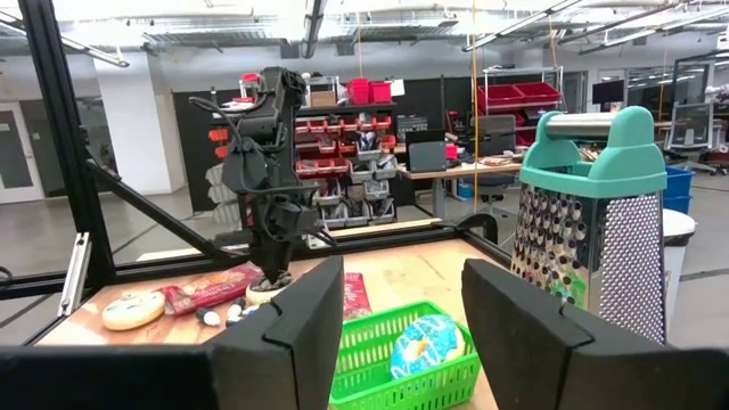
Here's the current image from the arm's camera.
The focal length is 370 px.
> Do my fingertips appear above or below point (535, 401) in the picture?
above
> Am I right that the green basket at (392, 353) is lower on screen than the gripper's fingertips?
yes
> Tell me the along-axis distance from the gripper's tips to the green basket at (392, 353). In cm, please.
19.8 cm
